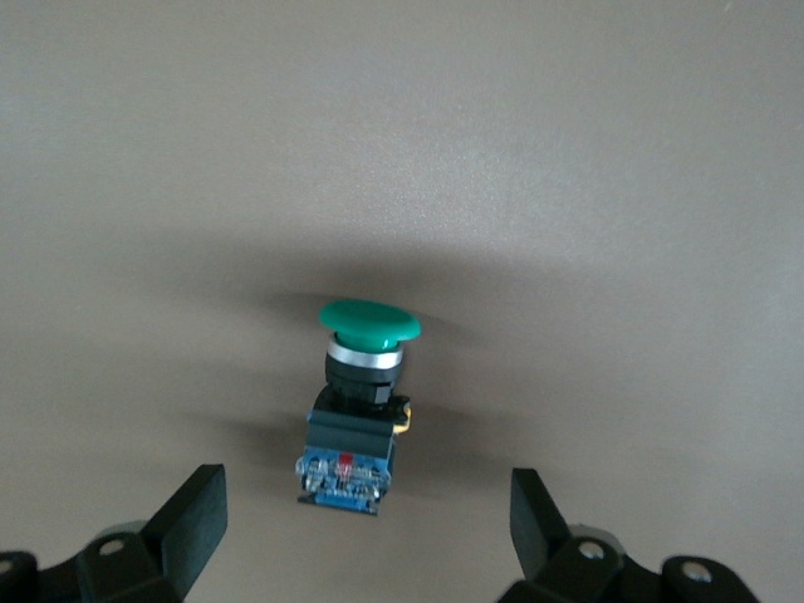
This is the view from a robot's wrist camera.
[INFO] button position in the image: (x=364, y=377)
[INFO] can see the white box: False
